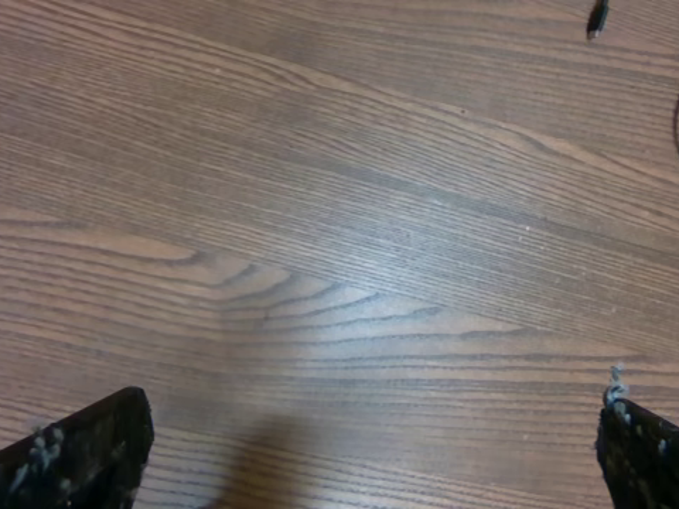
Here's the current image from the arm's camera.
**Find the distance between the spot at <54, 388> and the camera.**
12.6 in

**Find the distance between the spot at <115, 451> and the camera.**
3.4 in

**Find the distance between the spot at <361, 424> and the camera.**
13.0 in

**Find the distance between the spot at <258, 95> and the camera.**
14.2 in

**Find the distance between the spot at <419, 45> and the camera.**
14.8 in

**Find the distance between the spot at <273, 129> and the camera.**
14.0 in

